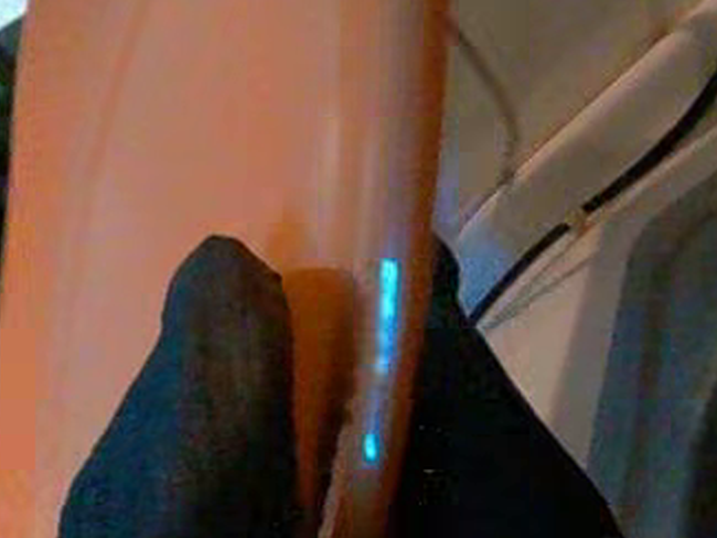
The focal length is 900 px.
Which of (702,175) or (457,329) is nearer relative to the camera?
(457,329)

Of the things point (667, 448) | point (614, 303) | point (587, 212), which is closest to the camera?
point (667, 448)

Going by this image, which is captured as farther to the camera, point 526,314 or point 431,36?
point 526,314

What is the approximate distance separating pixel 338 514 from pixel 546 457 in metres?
0.016

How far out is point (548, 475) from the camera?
6.7 centimetres

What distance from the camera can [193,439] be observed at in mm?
64

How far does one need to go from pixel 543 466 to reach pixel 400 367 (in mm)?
13

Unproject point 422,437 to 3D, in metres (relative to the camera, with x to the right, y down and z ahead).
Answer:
(0.005, 0.013, 0.069)

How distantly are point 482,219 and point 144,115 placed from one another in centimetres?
29.8

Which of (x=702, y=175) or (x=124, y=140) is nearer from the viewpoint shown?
(x=124, y=140)

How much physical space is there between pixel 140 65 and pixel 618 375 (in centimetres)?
19.9

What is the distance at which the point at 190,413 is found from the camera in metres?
0.066

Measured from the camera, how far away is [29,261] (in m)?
0.243

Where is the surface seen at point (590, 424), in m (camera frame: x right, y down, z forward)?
(0.076, 0.052, 0.309)

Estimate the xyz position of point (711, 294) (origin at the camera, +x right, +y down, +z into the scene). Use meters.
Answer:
(0.114, 0.008, 0.302)

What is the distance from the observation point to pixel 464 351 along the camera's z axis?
0.241ft

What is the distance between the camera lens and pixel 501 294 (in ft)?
1.498

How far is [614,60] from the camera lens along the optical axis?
15.66 inches

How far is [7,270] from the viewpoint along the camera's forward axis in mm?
256

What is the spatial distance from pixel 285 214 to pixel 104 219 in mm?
97

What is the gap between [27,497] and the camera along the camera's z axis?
0.730 ft

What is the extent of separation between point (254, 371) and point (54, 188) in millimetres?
183

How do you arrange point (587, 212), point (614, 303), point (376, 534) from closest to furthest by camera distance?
point (376, 534)
point (614, 303)
point (587, 212)
